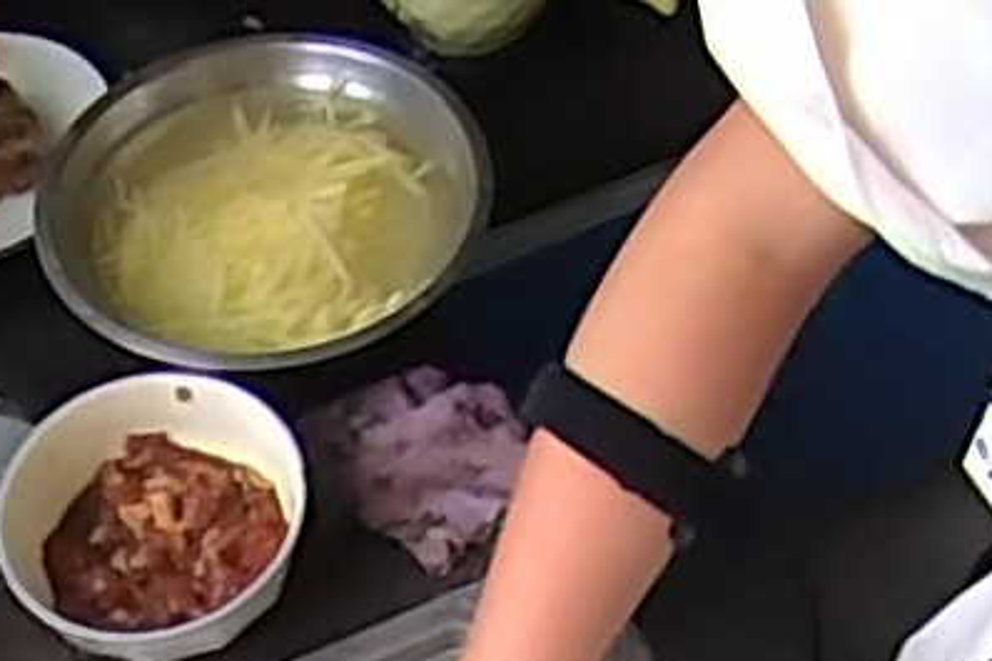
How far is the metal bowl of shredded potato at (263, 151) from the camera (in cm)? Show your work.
Edge pixels: (34, 202), (492, 202)
Physical span: about 24.3 cm
Span in the image = 492 - 34 = 458 px
Focal length: about 1520 px
Depth = focal length * physical span / span in the image = 1520 * 24.3 / 458 = 80.6 cm
